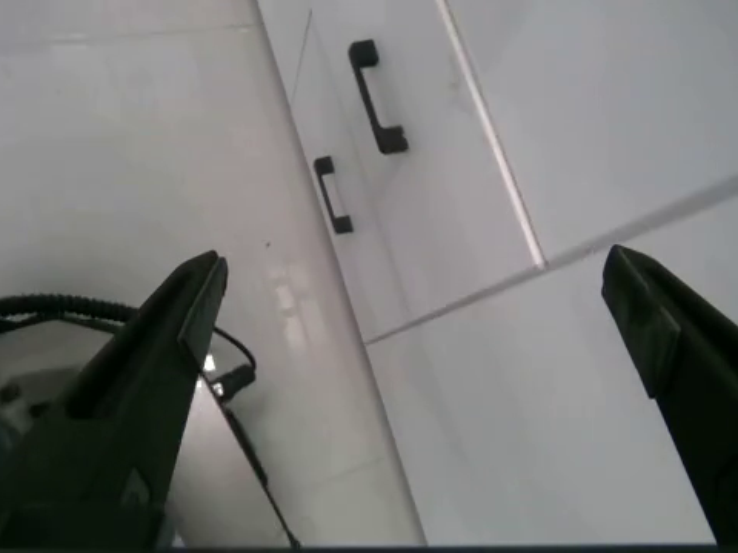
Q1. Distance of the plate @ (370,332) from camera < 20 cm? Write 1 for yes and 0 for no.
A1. Not in this picture.

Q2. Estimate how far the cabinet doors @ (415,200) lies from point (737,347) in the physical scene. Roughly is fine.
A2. 37 cm.

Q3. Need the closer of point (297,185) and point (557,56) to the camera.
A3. Point (557,56).

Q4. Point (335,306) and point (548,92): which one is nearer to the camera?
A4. Point (548,92).

